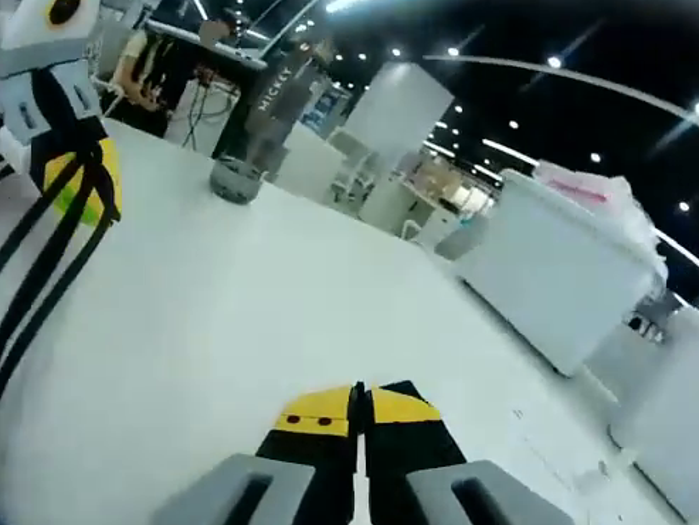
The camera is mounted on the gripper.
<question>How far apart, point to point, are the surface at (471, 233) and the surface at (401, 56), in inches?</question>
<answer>170.5</answer>
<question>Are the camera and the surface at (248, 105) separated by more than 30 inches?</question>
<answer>No.</answer>
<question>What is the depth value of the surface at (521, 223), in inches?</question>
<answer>21.7</answer>
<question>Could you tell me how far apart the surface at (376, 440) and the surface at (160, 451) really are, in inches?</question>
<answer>3.8</answer>
